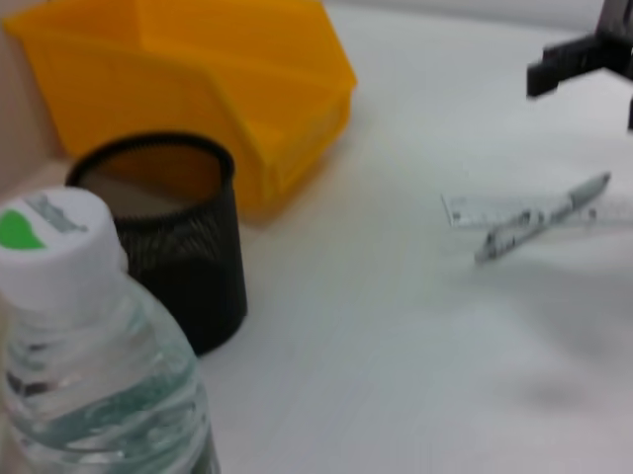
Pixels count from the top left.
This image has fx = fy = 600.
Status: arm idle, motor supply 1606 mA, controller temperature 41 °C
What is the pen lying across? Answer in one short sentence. The pen is lying across a ruler.
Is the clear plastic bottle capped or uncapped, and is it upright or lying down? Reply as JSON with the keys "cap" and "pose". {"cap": "capped", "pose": "upright"}
Estimate how far from the lens the pen holder at pixel (189, 257) is. (Unit: cm) Format: JSON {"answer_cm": 29.6}
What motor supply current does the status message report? 1606 mA
Distance from the bottle at pixel (89, 375) to the pen holder at pixel (189, 257)? (Unit: cm) Format: JSON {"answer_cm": 12.4}
Which has more distance from the camera: point (308, 103) or the bottle at pixel (89, 375)? Format: JSON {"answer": "point (308, 103)"}
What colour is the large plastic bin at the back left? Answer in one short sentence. The bin is yellow-orange.
